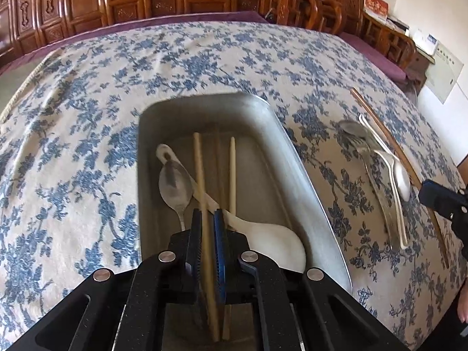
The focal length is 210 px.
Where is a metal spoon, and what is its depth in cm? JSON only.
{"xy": [174, 182], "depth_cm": 18.6}
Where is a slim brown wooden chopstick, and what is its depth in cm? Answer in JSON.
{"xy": [388, 137], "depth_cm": 24.8}
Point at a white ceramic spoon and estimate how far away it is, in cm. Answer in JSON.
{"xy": [274, 241], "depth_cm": 14.5}
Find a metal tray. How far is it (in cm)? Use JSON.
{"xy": [276, 192], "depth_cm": 19.6}
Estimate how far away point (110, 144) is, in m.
0.228
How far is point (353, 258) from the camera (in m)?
0.152
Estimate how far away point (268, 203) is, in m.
0.189
